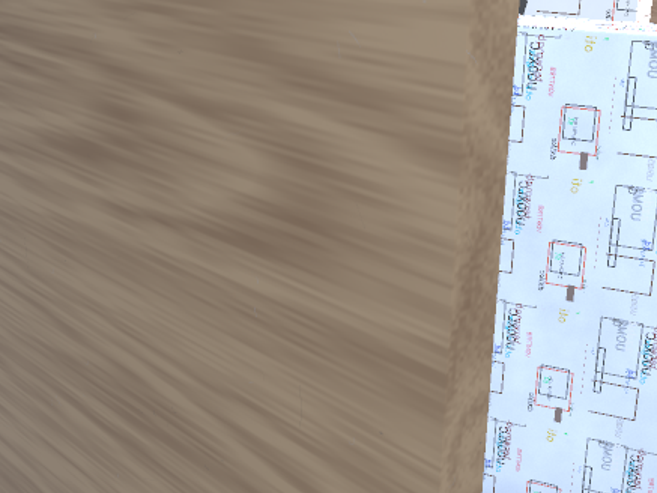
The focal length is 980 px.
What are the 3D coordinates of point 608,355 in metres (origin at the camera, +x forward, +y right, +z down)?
(0.557, 0.158, 0.062)

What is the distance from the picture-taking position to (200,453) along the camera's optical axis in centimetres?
36.5

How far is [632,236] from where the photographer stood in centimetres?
53.0

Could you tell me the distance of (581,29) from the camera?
0.511 meters

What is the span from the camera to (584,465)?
1.917 ft

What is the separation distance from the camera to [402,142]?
255mm

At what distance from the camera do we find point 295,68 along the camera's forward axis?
27.9 centimetres

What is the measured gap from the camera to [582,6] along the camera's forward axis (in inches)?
35.03

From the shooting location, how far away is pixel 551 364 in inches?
22.54

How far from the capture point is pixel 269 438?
0.330 m

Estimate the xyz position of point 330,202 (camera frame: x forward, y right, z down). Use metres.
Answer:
(0.281, 0.000, -0.013)
